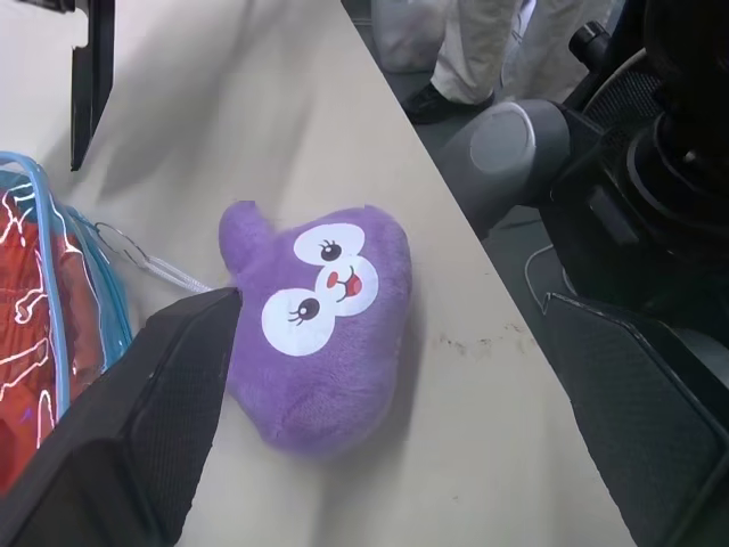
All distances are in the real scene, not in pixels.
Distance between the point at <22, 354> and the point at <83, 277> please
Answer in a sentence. The distance from the point at <22, 354> to the point at <83, 277> is 3.0 centimeters.
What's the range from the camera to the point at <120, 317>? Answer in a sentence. Relative to the camera, the point at <120, 317> sits at a depth of 17.2 centimeters.
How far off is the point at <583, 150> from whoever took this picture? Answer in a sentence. The z-distance from the camera to the point at <583, 150> is 37.9 centimeters.
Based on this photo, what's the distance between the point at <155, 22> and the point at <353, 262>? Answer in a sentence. The distance of the point at <155, 22> from the point at <353, 262> is about 24.1 centimeters.
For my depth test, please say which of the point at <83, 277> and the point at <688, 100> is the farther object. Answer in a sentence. Comparing how far the point at <83, 277> and the point at <688, 100> are from the camera, the farther is the point at <688, 100>.
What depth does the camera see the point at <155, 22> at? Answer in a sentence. In camera coordinates, the point at <155, 22> has a depth of 29.2 centimeters.
